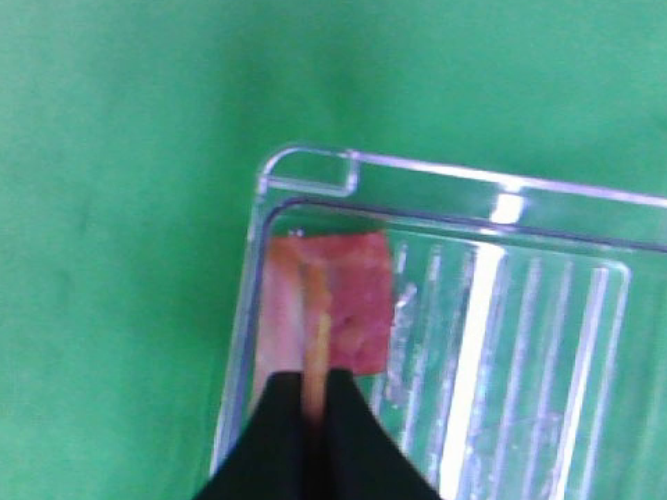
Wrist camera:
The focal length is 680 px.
Depth estimate for the spot at pixel (x=487, y=60), please.
Looking through the camera, the spot at pixel (x=487, y=60) is about 0.21 metres away.

Please estimate how far the spot at pixel (x=487, y=60) lies from the spot at pixel (x=111, y=89).
The estimated distance from the spot at pixel (x=111, y=89) to the spot at pixel (x=487, y=60) is 0.11 metres.

I want to know how far the spot at pixel (x=448, y=204) is from the camera.
The estimated depth of the spot at pixel (x=448, y=204) from the camera is 0.21 metres.

